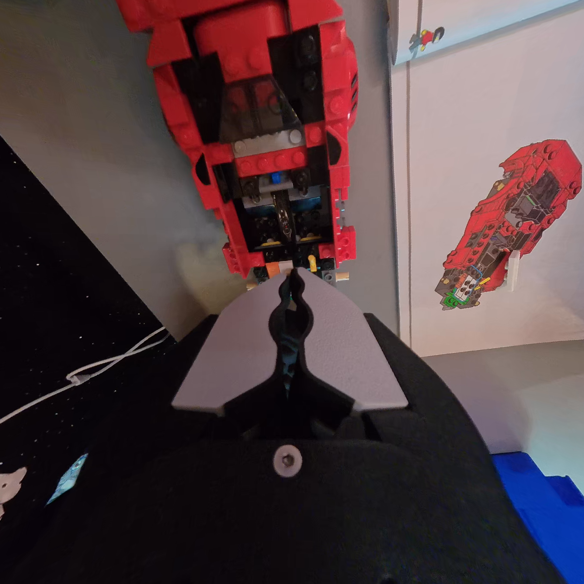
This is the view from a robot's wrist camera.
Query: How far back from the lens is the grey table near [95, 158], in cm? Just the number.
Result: 12.7
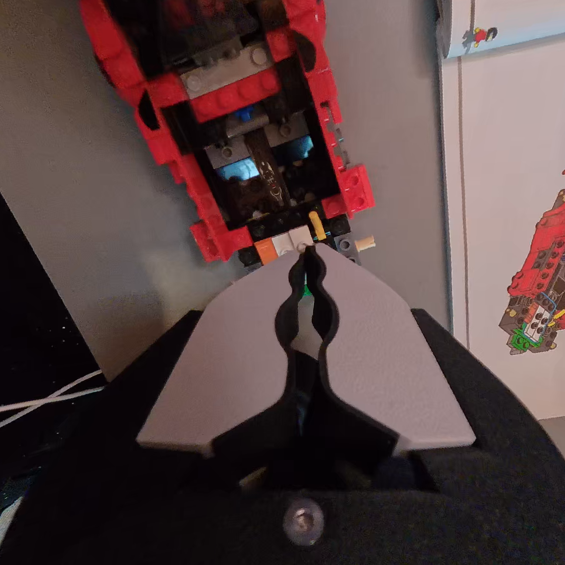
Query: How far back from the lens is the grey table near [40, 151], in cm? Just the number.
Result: 15.2
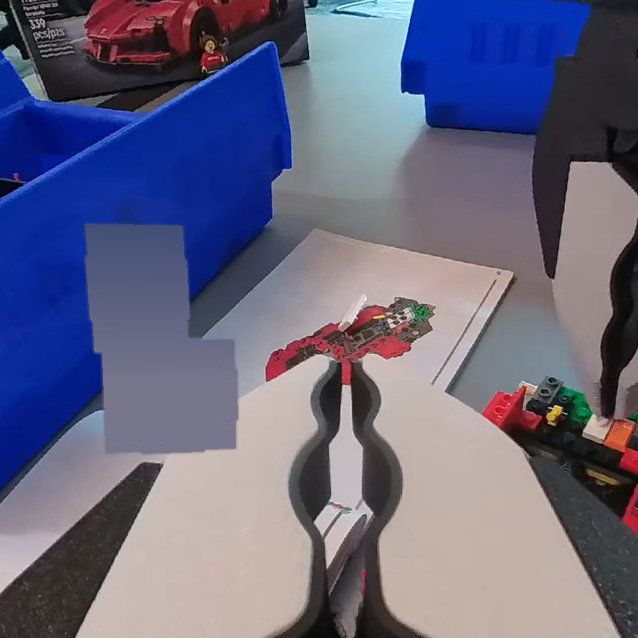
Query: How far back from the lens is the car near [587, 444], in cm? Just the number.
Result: 21.8
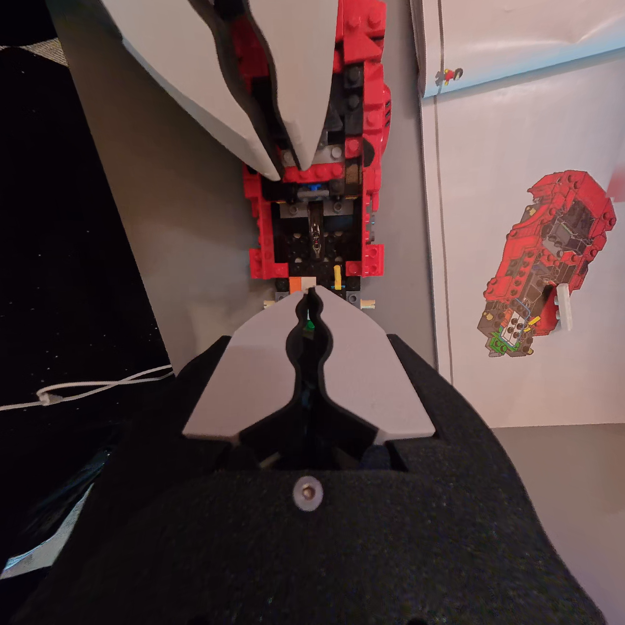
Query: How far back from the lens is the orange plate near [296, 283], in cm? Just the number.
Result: 14.9
